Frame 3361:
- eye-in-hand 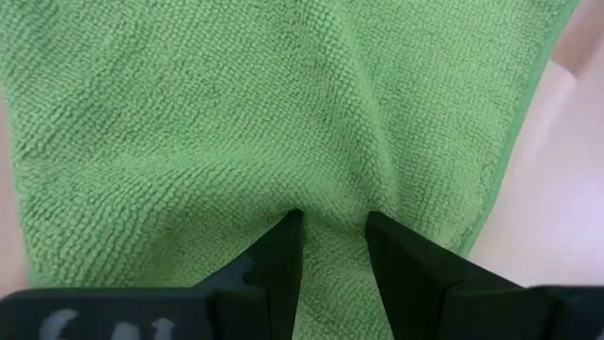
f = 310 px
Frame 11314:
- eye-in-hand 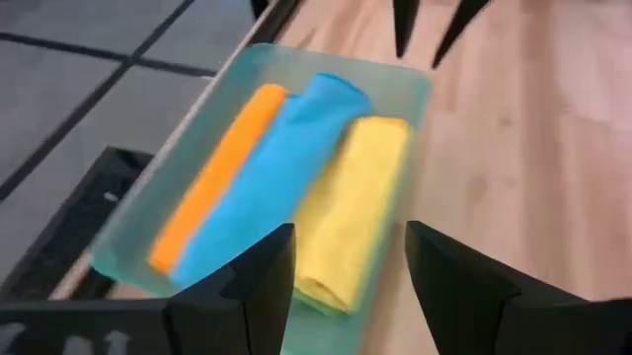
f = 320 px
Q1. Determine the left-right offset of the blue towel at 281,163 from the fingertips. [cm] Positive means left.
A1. 3.7

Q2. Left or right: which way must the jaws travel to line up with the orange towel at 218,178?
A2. left

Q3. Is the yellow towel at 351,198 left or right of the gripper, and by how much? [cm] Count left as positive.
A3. -1.1

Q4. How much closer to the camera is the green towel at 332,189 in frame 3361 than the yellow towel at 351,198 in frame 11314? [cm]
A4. 10.3

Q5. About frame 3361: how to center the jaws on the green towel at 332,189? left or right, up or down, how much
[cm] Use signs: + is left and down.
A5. [0.0, -1.2]

